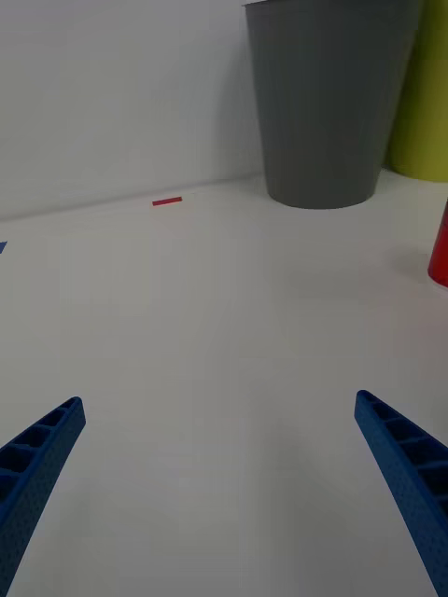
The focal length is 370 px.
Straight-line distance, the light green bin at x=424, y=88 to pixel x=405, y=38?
Somewhere around 4.5 inches.

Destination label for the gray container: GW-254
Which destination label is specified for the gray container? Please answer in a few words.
GW-254

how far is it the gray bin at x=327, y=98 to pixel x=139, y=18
They're about 10.6 inches apart.

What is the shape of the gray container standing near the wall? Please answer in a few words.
Tapered cylinder, narrower at the base

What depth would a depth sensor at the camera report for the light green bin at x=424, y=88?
Around 18.4 inches.

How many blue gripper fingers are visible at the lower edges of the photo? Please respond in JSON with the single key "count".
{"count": 2}

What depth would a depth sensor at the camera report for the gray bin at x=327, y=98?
Around 15.7 inches.

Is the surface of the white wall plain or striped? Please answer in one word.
Plain

